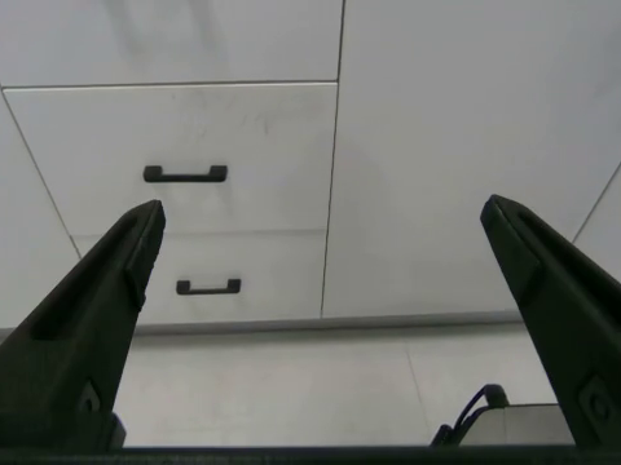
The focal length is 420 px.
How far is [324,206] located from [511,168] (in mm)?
256

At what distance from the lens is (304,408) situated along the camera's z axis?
749 mm

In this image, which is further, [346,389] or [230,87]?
[346,389]

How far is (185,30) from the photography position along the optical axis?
433mm

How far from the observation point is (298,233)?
2.031ft

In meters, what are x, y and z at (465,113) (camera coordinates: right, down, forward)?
(0.186, -0.144, 0.518)

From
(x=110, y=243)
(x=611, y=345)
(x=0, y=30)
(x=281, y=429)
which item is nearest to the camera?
(x=611, y=345)

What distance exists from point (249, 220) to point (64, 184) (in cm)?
24.4

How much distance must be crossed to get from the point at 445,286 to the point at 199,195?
1.420ft

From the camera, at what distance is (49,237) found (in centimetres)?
58.5

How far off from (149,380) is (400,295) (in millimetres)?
481

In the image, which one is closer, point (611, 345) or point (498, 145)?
point (611, 345)

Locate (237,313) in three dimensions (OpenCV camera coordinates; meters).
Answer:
(-0.127, 0.140, 0.725)

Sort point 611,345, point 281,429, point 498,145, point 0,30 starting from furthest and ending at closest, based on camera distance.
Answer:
point 281,429
point 498,145
point 0,30
point 611,345

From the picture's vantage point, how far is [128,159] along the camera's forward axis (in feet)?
1.708

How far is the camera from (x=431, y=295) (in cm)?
73.6

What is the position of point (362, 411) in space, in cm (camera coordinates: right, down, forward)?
(9.2, 31.9, 75.1)

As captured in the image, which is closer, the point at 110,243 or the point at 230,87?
the point at 110,243

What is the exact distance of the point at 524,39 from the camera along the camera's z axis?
46.7 centimetres

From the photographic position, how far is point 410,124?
0.521m

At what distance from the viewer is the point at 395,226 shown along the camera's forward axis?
2.052 ft

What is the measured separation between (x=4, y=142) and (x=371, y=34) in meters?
0.447

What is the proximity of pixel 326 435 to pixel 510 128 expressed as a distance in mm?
559
